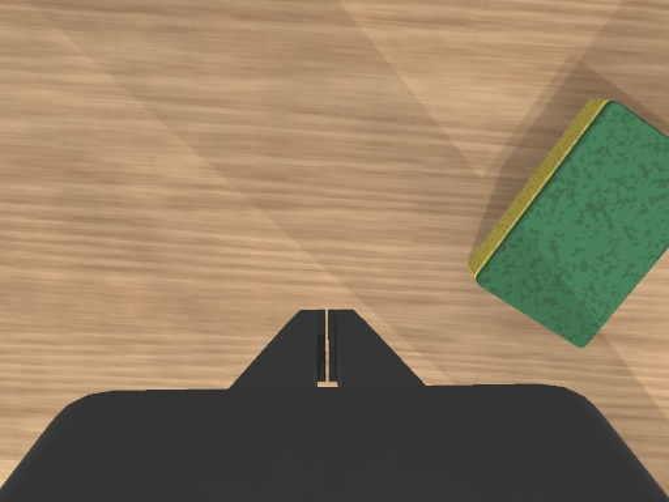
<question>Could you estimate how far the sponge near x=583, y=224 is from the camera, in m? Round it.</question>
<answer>Around 0.28m</answer>
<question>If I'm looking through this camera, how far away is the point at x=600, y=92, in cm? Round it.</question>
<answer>Around 29cm</answer>
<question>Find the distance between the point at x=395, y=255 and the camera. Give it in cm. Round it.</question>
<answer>Around 32cm</answer>
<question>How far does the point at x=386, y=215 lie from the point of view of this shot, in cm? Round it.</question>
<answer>Around 31cm</answer>
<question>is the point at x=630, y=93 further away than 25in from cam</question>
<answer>No</answer>
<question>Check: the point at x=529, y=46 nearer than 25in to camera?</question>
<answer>Yes</answer>
